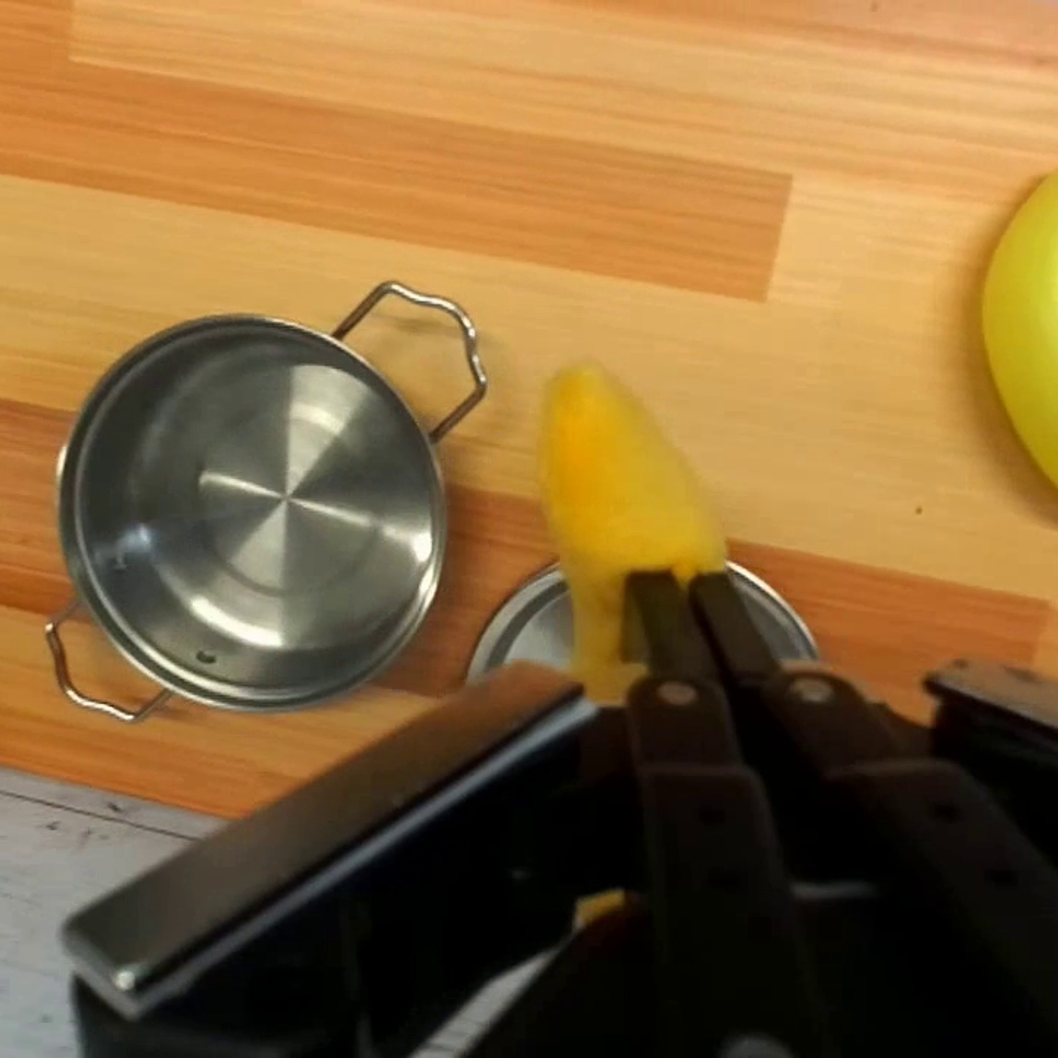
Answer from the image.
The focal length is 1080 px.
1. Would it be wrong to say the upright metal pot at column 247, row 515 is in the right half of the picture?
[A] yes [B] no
A
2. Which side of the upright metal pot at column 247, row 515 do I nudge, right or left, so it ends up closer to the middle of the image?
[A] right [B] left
B
